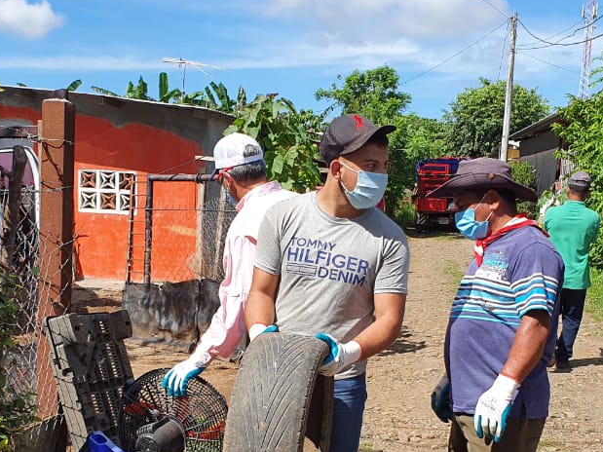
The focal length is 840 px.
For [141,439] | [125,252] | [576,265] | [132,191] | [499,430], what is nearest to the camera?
[499,430]

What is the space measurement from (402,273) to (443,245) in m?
22.0

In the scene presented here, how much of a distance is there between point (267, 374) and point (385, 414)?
418 cm

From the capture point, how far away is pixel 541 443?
6071mm

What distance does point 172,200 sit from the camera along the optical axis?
1448 centimetres

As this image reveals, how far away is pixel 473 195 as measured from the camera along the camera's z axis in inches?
133

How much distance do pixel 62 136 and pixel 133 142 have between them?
9151mm

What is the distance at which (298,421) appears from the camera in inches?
107

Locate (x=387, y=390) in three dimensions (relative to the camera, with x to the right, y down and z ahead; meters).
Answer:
(0.79, 1.51, 7.61)

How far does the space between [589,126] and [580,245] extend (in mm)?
9186

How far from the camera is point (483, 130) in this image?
1562 inches

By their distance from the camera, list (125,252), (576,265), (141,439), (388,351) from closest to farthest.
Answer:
(141,439) → (576,265) → (388,351) → (125,252)

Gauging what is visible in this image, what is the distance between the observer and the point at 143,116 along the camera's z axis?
1370 cm

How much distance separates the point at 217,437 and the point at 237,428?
1.48 metres

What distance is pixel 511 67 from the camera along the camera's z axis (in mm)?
25360

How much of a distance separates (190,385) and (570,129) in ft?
49.0

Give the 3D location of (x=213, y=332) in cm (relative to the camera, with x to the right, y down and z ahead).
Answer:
(-38, 47, 363)

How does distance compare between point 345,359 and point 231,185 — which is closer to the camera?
point 345,359

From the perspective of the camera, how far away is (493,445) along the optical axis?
3.12m

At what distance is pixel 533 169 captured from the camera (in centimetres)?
3039

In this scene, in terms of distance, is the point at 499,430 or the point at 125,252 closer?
the point at 499,430

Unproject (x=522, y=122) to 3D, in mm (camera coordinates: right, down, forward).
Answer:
(10468, -4850, 40363)

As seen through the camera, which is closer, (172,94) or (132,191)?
(132,191)
